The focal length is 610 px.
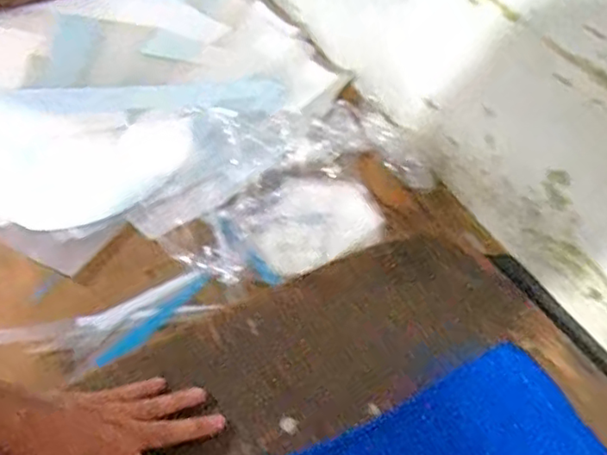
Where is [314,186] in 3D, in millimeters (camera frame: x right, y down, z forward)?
(14, -54, 811)

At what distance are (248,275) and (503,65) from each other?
368 millimetres

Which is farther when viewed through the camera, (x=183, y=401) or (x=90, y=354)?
(x=90, y=354)

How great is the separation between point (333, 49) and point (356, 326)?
522 millimetres

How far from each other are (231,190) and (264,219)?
0.06 metres

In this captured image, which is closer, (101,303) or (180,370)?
(180,370)

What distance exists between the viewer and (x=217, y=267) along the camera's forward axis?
0.70 m

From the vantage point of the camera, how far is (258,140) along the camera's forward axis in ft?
2.61

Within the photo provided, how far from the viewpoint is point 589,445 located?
592mm

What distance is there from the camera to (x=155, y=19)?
0.95 metres

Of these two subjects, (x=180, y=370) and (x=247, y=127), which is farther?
(x=247, y=127)

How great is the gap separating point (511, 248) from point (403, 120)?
9.87 inches

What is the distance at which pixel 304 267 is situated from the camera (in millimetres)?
733

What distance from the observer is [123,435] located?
51.2 cm

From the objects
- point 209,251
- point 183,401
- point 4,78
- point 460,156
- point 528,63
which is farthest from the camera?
point 4,78

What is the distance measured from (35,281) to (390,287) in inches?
15.75

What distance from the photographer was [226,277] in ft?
2.31

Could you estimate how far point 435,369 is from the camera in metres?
0.62

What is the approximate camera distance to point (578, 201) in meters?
0.66

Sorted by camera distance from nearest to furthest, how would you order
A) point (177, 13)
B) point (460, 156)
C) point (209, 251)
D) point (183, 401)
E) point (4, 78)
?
1. point (183, 401)
2. point (209, 251)
3. point (460, 156)
4. point (4, 78)
5. point (177, 13)

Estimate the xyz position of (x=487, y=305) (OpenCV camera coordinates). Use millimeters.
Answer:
(204, 86, 680)

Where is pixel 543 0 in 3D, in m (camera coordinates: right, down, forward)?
(0.232, -0.220, 0.595)

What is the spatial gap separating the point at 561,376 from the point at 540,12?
14.36 inches
